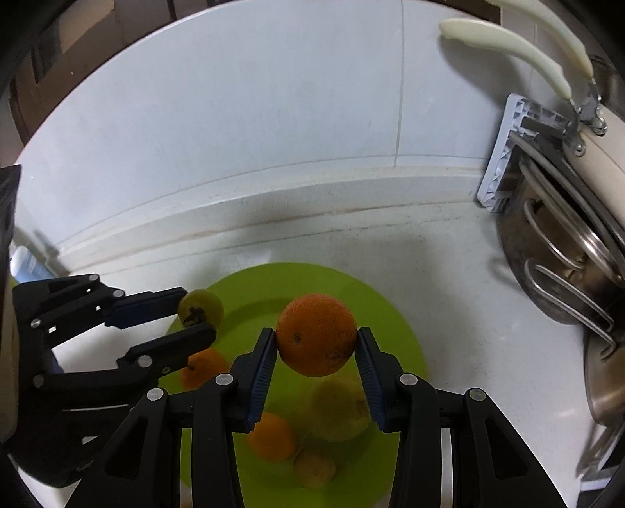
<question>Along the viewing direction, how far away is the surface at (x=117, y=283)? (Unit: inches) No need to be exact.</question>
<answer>10 in.</answer>
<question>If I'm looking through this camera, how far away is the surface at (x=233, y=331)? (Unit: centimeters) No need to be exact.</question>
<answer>Looks like 19 cm.</answer>
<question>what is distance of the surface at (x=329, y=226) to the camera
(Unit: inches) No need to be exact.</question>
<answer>The depth is 10 in.</answer>
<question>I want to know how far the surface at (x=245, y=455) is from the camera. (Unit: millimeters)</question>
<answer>I'd say 132 mm.</answer>
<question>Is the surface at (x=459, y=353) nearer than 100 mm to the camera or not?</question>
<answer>No</answer>
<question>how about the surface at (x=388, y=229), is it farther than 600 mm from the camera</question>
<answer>No</answer>
